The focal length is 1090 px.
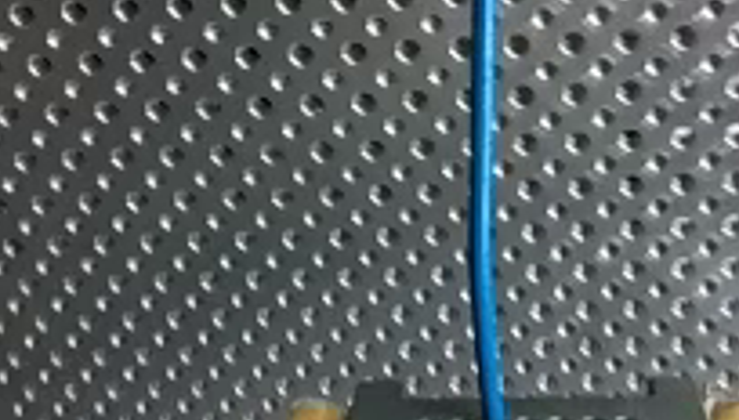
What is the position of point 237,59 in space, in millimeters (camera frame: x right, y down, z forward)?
(-48, -55, 421)

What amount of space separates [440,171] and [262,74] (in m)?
0.076

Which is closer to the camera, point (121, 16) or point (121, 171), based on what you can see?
point (121, 16)

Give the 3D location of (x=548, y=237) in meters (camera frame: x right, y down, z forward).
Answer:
(0.072, 0.011, 0.436)

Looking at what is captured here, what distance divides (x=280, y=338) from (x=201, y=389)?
5.3 cm

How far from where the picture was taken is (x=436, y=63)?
15.96 inches

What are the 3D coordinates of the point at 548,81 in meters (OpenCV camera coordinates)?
(0.066, -0.048, 0.401)

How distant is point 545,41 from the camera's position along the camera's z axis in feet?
1.291

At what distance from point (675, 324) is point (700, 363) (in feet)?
0.086

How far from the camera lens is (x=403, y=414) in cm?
12.0

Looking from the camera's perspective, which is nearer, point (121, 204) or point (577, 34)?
point (577, 34)

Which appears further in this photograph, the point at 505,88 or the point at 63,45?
the point at 63,45

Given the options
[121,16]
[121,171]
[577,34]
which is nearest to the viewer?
[577,34]

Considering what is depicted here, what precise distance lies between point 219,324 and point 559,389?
0.503ft

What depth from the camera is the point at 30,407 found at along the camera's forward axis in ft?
1.763

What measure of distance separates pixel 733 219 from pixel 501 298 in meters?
0.102

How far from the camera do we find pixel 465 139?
41.9 cm

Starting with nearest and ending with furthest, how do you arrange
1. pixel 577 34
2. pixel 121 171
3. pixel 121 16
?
pixel 577 34, pixel 121 16, pixel 121 171

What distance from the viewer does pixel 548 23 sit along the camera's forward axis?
391 millimetres

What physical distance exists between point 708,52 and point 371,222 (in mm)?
150

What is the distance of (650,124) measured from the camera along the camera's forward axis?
1.319 feet

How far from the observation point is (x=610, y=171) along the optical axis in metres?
0.416

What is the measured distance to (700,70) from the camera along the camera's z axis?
1.271 ft
